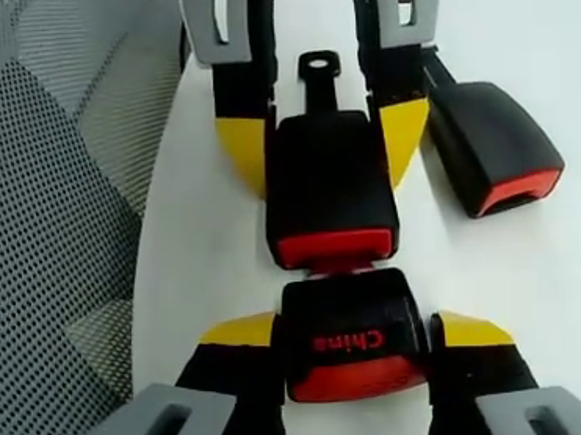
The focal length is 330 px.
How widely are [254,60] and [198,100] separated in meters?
0.115

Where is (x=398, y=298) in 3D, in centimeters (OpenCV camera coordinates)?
(3.9, 3.1, 11.6)

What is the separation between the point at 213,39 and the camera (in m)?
0.109

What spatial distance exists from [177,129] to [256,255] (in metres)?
0.107

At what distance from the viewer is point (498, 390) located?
0.060 meters

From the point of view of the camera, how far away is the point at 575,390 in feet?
0.316

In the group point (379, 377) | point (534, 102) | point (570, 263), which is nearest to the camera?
point (379, 377)

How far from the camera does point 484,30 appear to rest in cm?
20.2

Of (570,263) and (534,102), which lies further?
(534,102)

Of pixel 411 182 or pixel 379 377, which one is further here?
pixel 411 182

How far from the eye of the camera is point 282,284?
147 mm

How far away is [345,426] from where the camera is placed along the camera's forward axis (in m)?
0.115

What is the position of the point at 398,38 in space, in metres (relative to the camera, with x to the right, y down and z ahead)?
(0.039, -0.067, 0.107)

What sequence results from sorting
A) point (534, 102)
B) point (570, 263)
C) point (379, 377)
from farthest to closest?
point (534, 102)
point (570, 263)
point (379, 377)

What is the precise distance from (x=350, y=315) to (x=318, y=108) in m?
0.106

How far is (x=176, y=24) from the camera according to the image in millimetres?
268

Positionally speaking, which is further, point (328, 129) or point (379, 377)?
point (328, 129)

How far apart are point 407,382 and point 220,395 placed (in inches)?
2.59

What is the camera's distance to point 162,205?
17.9cm

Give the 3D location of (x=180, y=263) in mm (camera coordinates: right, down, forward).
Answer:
(-56, 24, 161)

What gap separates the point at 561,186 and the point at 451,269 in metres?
0.094

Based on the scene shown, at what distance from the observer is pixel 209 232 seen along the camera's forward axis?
6.58 inches

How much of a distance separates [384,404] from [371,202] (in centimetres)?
8.4
